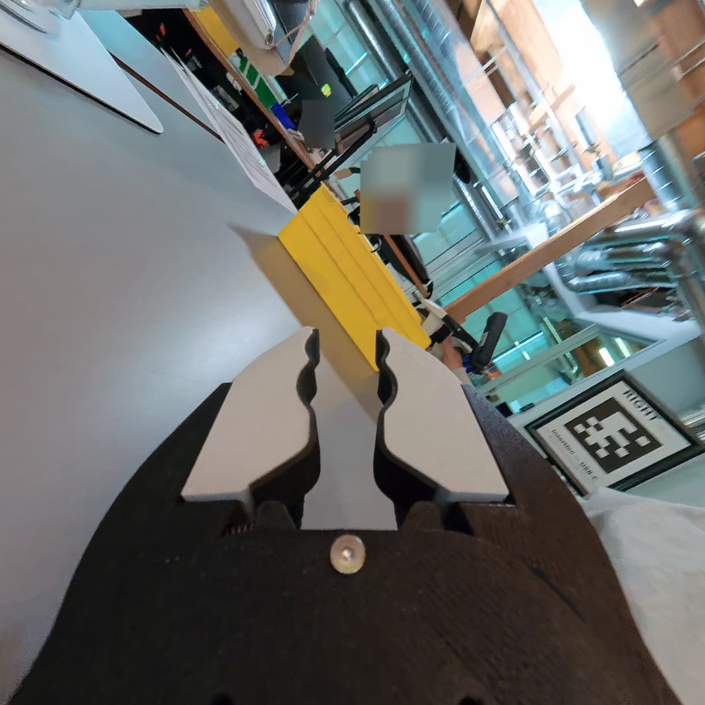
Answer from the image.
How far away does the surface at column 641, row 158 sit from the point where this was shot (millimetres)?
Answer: about 2105 mm
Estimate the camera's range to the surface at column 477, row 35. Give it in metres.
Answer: about 3.657 m
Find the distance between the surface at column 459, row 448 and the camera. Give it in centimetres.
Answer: about 7.3 cm
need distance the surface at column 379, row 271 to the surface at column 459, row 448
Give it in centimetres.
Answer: about 38.8 cm
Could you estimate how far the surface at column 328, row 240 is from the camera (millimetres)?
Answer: about 436 mm
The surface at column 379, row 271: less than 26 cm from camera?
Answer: no
